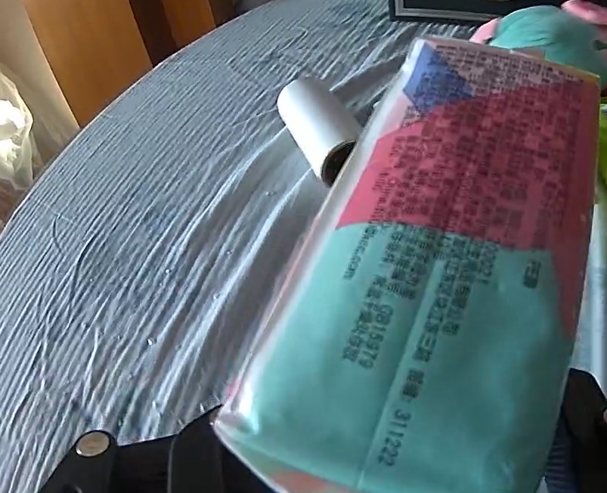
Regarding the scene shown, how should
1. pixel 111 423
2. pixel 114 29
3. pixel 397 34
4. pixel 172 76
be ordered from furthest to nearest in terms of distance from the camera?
pixel 114 29 > pixel 172 76 > pixel 397 34 > pixel 111 423

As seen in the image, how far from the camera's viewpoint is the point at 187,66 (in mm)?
532

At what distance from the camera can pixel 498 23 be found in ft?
1.037

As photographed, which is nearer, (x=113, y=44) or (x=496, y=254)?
(x=496, y=254)

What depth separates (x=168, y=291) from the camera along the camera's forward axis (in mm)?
313

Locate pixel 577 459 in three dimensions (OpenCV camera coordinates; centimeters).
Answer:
(4.5, 3.9, 6.4)

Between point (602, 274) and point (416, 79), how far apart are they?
23.1cm

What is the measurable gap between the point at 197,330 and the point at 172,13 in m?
0.564

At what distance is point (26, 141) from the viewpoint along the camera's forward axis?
3.364ft

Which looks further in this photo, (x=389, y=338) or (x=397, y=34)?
(x=397, y=34)

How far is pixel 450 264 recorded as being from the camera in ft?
0.192

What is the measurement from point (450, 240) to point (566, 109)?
0.108 feet

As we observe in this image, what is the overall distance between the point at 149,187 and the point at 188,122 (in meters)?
0.092

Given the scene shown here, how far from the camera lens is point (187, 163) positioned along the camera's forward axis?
1.311 feet

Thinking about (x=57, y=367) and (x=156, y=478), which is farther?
(x=57, y=367)

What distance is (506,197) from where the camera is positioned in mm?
61

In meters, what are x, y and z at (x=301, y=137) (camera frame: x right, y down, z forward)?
(-0.002, -0.078, 0.331)

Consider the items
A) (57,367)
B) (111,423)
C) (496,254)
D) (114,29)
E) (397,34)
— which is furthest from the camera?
(114,29)

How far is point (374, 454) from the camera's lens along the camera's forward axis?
0.179 ft

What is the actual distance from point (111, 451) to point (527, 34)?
1.143 feet

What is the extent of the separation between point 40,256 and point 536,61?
0.418 m

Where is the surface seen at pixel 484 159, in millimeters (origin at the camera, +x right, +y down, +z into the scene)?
(26, -13, 64)

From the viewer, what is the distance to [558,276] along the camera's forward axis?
55 millimetres
